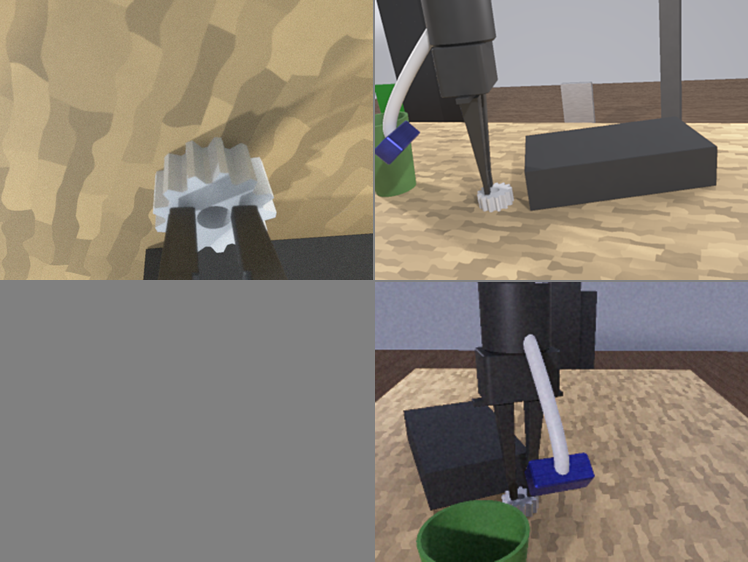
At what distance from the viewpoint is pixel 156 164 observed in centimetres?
11.9

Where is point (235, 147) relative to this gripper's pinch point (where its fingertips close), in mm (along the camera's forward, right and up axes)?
(9, 9, 22)

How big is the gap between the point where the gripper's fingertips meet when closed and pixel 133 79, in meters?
0.051

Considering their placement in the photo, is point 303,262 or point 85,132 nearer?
point 85,132

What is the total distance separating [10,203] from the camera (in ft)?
0.425

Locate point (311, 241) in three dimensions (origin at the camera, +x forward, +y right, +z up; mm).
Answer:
(148, 60, -49)

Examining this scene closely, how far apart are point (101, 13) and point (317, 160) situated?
0.305 ft

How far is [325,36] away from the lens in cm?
9.0

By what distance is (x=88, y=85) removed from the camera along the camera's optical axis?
0.098m

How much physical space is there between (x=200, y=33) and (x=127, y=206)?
0.079 m

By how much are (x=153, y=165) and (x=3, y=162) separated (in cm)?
5.6

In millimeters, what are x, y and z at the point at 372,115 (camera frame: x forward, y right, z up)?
(108, 65, 9)

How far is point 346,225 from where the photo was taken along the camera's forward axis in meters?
0.146

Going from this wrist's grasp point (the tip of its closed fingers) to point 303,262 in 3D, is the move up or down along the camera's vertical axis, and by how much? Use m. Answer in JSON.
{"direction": "down", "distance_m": 0.031}

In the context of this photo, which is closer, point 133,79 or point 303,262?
point 133,79

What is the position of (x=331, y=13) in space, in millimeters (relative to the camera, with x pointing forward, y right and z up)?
(86, 41, 35)

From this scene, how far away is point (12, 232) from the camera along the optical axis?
0.141m

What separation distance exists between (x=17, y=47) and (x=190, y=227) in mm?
74

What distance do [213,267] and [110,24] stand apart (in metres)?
0.111

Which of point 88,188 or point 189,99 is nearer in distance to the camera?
point 189,99

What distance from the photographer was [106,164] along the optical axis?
0.118 meters

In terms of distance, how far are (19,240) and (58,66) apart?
9.6cm

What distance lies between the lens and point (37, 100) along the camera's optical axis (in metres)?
0.100

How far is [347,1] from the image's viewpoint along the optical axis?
85 mm
